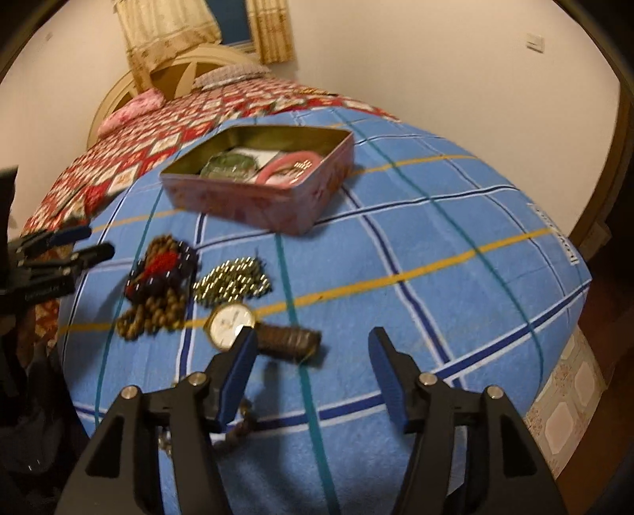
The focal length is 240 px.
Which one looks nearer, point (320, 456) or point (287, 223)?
point (320, 456)

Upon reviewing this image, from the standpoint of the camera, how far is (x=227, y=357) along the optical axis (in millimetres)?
88

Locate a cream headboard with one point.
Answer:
[178,67]

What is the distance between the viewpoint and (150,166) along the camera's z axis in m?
0.413

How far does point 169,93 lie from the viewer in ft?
4.802

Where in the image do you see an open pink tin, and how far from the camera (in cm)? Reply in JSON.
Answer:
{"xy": [277, 202], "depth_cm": 18.4}

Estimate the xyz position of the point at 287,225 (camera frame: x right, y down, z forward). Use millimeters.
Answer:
(-18, -38, 199)

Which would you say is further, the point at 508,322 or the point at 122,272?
the point at 122,272

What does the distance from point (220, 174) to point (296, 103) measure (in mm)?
390

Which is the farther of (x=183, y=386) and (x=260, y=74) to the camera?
(x=260, y=74)

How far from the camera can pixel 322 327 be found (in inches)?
5.74

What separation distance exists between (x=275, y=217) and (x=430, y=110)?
148.5 centimetres

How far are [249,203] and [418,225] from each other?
0.147m

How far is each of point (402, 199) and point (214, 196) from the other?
0.182 metres

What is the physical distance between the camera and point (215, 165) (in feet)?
0.920

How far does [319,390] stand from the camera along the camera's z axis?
4.58 inches

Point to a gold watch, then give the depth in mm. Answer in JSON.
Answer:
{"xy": [230, 321], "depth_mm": 148}

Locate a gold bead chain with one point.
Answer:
[234,279]

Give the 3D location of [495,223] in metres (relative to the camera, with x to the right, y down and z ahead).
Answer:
(0.179, -0.045, 0.180)

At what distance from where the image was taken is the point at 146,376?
124 millimetres

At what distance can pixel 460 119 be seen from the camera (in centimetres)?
92.4
